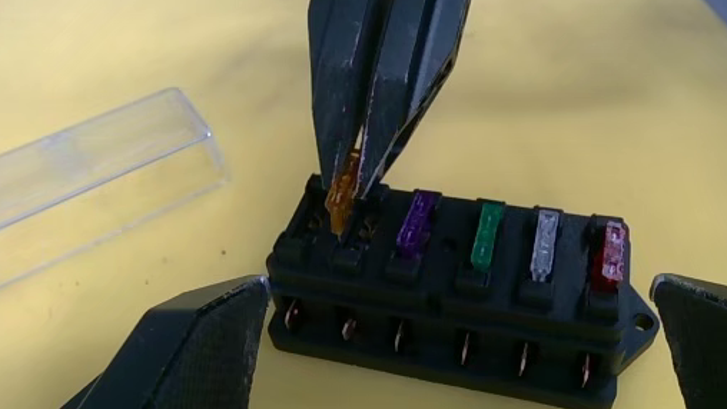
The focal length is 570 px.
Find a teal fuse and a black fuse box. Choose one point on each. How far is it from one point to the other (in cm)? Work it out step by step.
Teal fuse: pixel (491, 210), depth: about 15.2 cm
Black fuse box: pixel (431, 318), depth: about 14.6 cm
Offset in the image plane: about 3.2 cm
Depth offset = 15.2 - 14.6 = 0.6 cm
Distance = sqrt(offset in the image plane^2 + depth offset^2) = sqrt(3.2^2 + 0.6^2) = 3.3 cm
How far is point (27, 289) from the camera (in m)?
0.179
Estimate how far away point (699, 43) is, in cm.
26.6
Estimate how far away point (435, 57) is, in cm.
12.3
